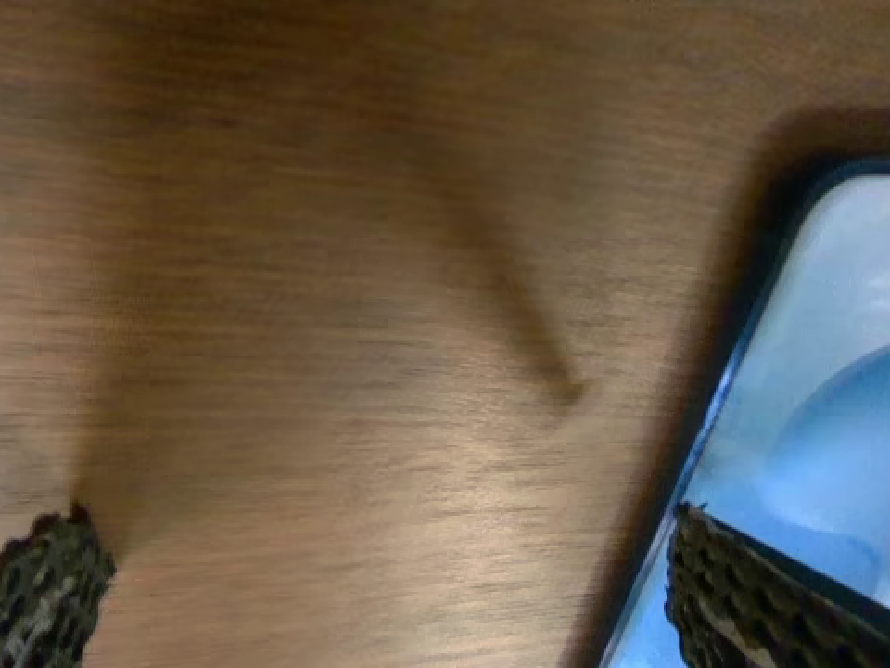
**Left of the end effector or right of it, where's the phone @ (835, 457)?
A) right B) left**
A

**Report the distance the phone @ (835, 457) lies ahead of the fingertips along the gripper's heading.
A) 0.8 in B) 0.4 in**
A

